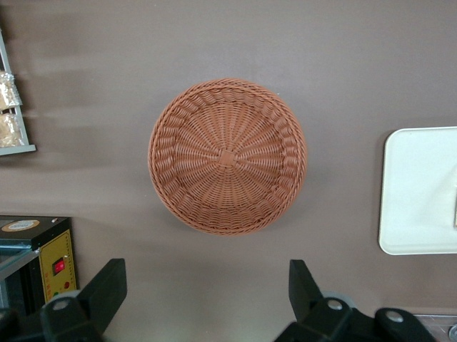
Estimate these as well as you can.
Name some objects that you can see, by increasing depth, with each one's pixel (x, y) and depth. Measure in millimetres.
- black and yellow machine: [37, 261]; 499 mm
- clear plastic packet: [10, 131]; 536 mm
- light blue rack: [16, 110]; 537 mm
- round wicker basket: [227, 156]; 552 mm
- white tray: [419, 197]; 563 mm

